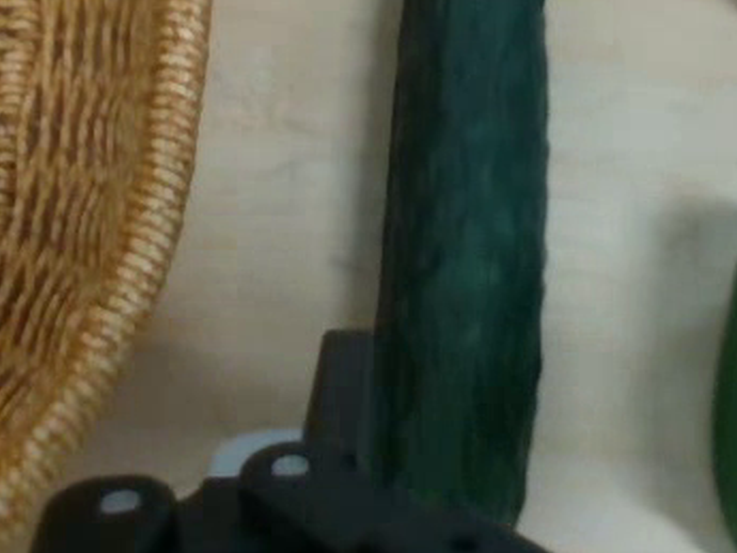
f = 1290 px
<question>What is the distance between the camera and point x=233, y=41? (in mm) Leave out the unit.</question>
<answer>311</answer>
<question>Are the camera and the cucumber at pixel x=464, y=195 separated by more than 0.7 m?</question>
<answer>No</answer>
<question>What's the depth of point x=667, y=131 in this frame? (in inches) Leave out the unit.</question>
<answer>12.2</answer>
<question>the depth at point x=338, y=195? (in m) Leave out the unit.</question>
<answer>0.304</answer>
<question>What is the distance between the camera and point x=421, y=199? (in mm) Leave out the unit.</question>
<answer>274</answer>
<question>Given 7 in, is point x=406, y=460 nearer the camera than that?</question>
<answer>No</answer>
